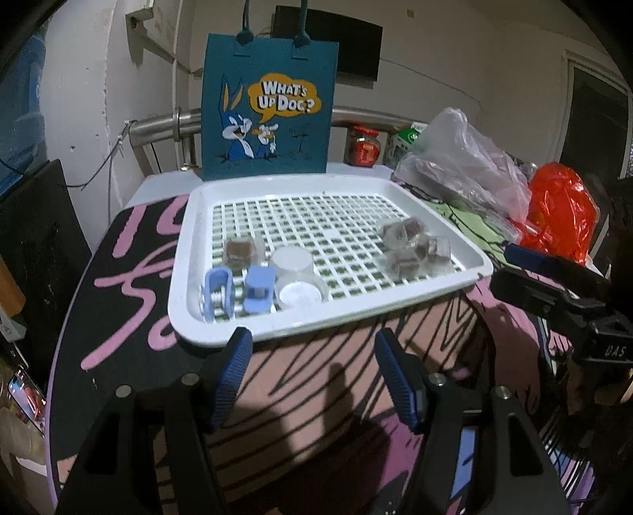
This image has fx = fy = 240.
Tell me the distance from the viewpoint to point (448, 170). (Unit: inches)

16.9

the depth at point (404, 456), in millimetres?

111

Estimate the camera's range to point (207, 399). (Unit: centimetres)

6.7

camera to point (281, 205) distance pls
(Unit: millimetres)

317

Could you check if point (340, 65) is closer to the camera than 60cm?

No

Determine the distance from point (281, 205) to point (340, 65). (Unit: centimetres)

150.4

